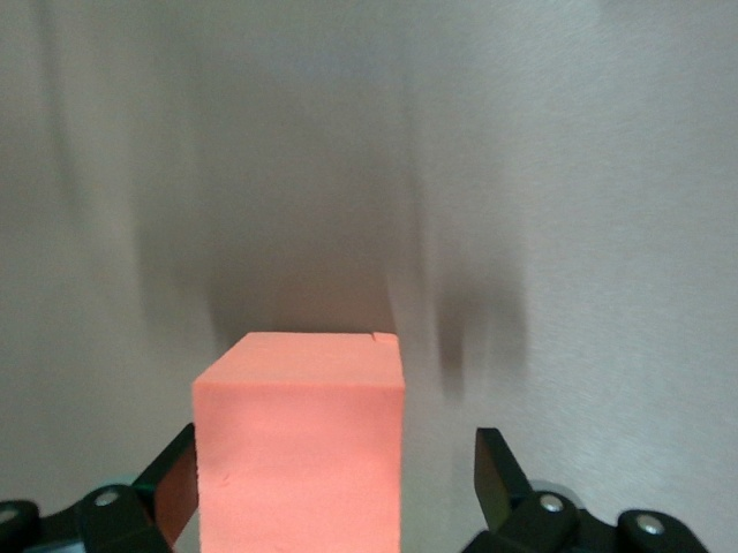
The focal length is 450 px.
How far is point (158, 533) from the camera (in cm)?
8.5
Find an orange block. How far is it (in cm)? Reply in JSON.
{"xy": [298, 411], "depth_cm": 12.2}
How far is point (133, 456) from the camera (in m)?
0.219
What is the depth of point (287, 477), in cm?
12.5
